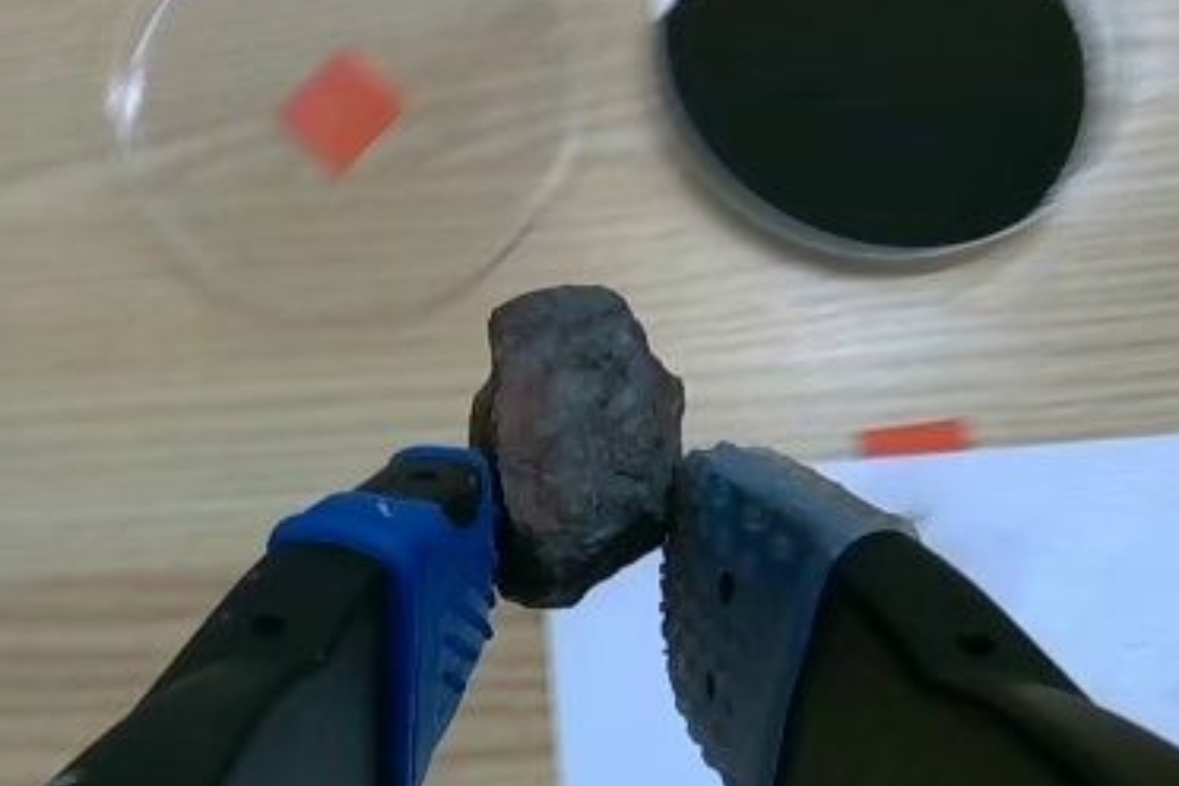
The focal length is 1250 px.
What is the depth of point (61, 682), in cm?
22.7
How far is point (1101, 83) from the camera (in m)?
0.232
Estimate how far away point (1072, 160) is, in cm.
22.8
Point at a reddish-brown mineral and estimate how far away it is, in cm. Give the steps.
Position in the image: (578, 445)
Edge pixels: (473, 446), (679, 446)
Apparent size = 679 − 473 = 206 px
Actual size ≈ 2.3 cm
Depth = focal length × actual size ÷ apparent size = 1250 × 2.3 ÷ 206 = 14.0 cm
